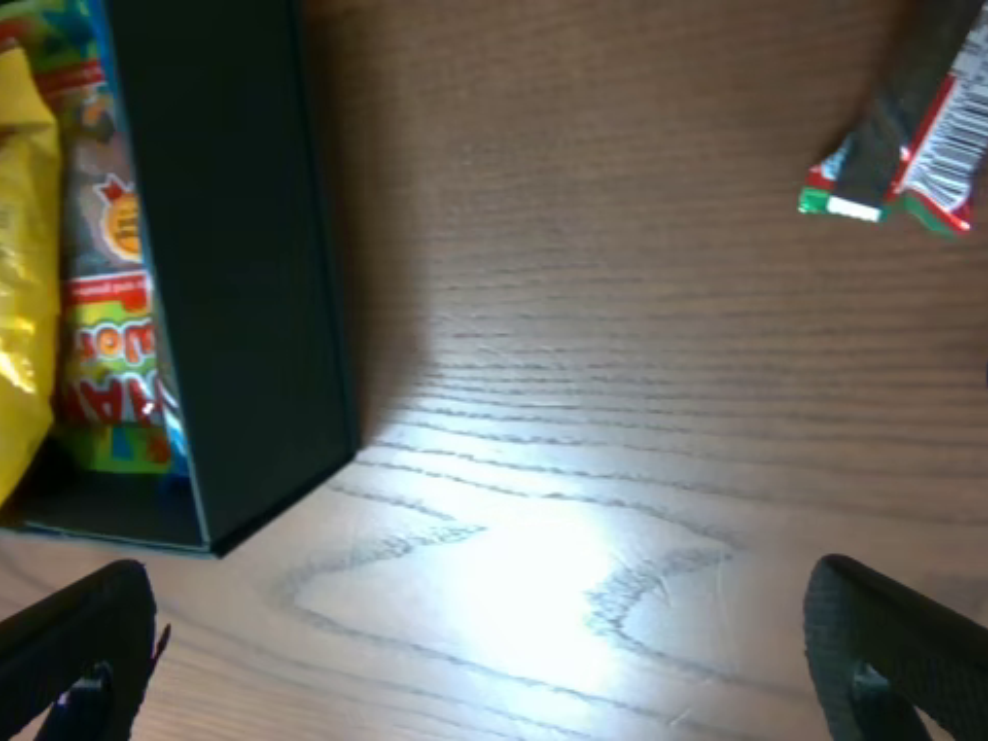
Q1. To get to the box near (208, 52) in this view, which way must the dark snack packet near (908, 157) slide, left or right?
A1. Left.

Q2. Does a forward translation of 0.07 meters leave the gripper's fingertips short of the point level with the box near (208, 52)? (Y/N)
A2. Y.

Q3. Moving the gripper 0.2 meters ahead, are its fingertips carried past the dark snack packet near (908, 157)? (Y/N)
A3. Y.

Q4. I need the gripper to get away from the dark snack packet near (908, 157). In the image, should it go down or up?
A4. Down.

